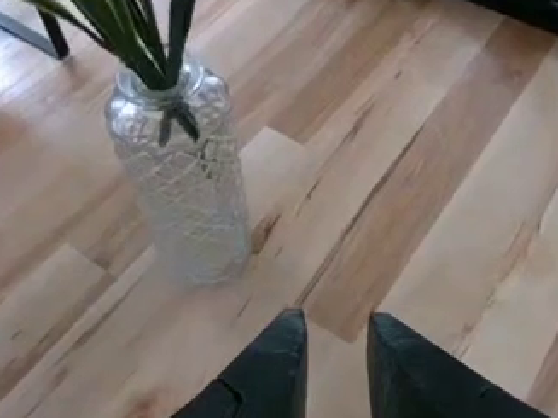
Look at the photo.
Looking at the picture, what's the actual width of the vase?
4.9 cm.
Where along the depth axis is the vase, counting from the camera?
24.0 cm.
